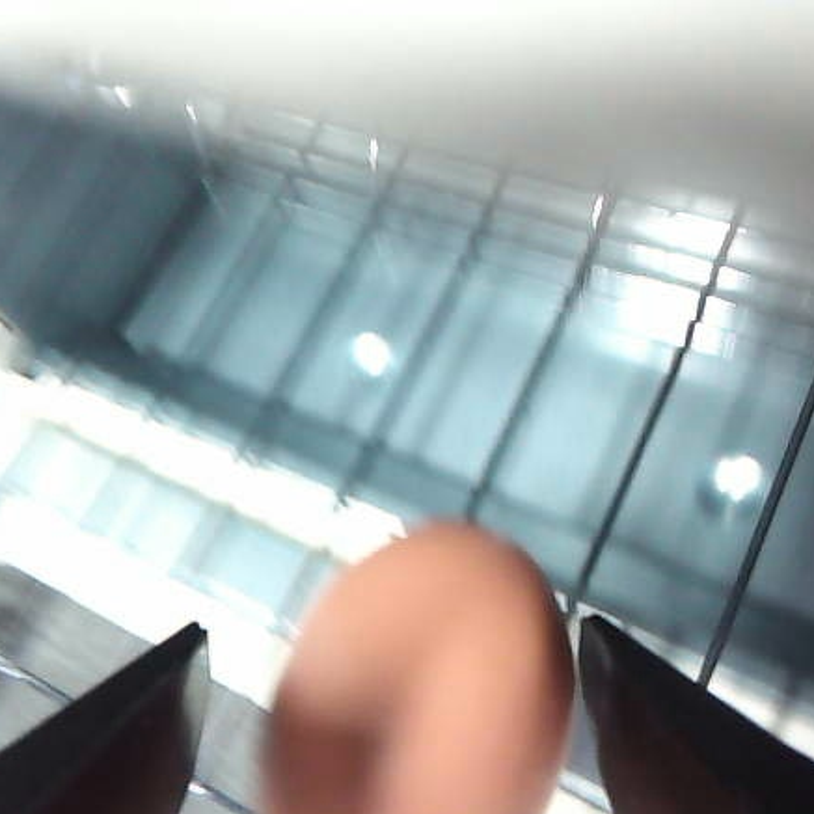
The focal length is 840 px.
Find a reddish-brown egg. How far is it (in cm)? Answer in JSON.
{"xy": [412, 759], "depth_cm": 10.7}
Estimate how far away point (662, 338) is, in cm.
23.1
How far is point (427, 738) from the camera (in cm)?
10.8
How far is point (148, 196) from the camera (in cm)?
25.5
